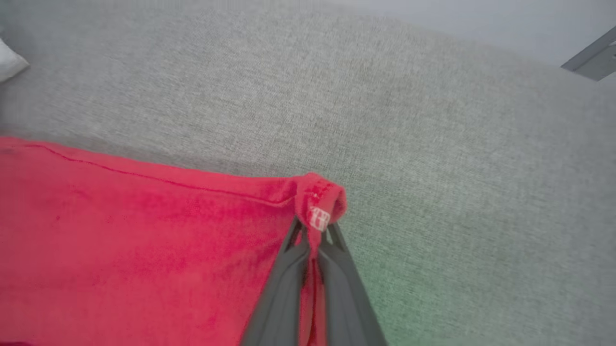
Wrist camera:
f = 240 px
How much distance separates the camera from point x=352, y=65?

About 17.0 centimeters.

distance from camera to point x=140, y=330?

About 11.2 centimeters.

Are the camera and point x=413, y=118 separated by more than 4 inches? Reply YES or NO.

YES.

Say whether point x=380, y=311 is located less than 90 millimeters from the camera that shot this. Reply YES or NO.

NO.

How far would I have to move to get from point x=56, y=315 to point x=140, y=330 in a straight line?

About 4.9 centimeters.

